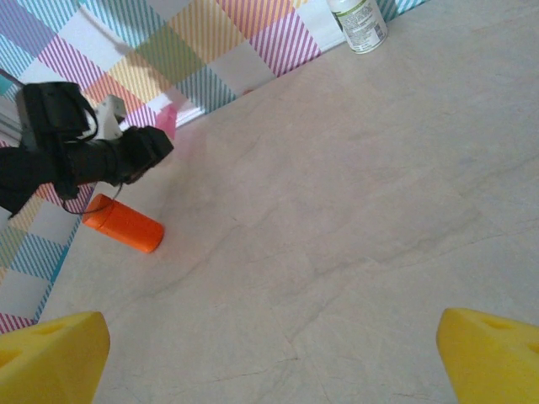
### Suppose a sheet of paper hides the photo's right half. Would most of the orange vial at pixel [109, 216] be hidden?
no

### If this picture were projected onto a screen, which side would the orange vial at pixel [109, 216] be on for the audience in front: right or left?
left

